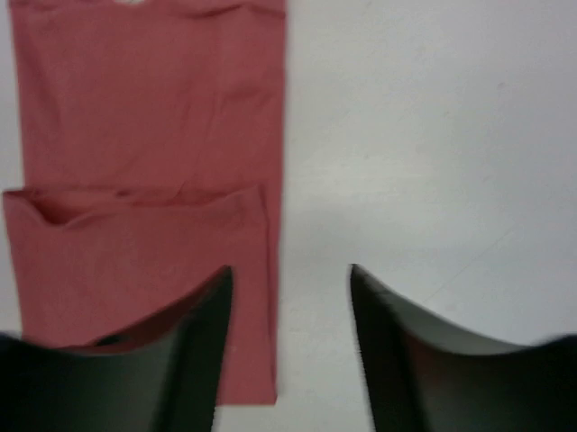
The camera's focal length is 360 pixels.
The surface at [298, 134] lies at roughly 0.333 m from the camera.
The photo places the t-shirt located at [144, 135] at a depth of 0.337 m.
In this image, the depth of the surface at [132, 234] is roughly 0.341 m.
In camera coordinates, the surface at [322, 321] has a depth of 0.343 m.
In camera coordinates, the surface at [230, 192] has a depth of 0.335 m.
